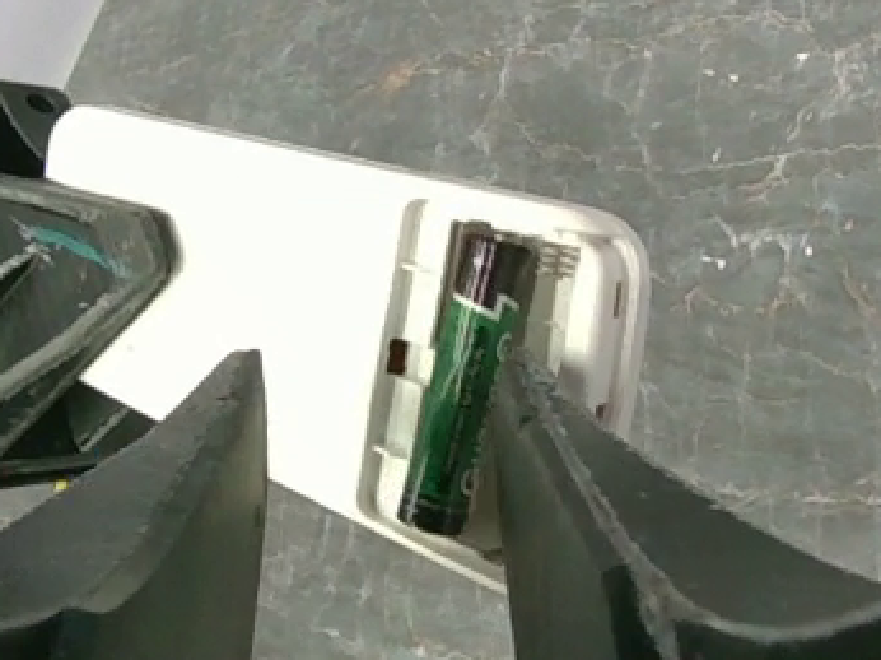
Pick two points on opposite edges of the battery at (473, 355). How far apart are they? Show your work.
True size ≈ 4.2 cm
Edge pixels: (437, 534), (498, 237)
Size in the image = √((498 - 437)² + (534 - 237)²) = 303 px
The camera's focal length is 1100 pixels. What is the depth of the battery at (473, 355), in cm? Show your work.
Distance = focal length × true size / size in the image = 1100 × 4.2 / 303 = 15.2 cm
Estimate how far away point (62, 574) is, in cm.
7.7
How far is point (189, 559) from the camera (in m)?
0.088
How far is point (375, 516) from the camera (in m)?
0.164
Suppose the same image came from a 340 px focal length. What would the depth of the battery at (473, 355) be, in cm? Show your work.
Distance = focal length × true size / size in the image = 340 × 4.2 / 303 = 4.7 cm
